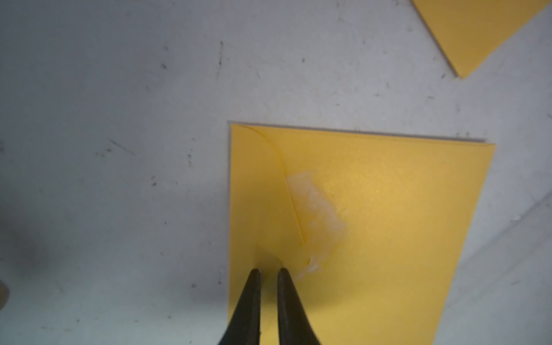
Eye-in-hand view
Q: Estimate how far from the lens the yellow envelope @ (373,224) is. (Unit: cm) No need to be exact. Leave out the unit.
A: 9
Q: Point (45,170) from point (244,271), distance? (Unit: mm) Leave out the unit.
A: 101
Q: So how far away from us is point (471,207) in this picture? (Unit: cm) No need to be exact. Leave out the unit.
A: 9
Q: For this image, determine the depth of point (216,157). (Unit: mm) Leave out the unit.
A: 85
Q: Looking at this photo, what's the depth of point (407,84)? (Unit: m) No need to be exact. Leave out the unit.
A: 0.08
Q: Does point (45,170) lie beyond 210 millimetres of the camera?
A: No
